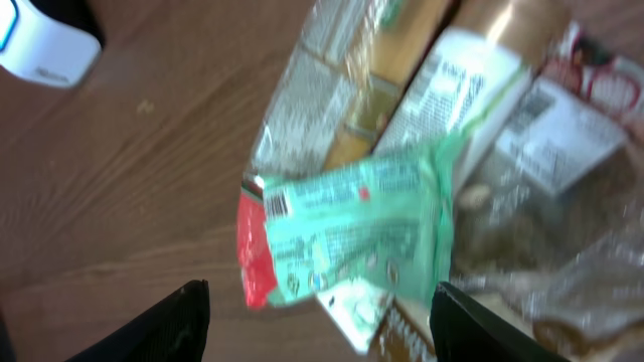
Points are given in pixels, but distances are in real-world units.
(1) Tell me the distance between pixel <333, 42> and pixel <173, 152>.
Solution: Close to 216 mm.
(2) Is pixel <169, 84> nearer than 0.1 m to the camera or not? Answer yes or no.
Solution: no
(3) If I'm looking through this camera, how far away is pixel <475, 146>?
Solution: It's 157 mm away.
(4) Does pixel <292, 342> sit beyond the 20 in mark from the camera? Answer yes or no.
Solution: no
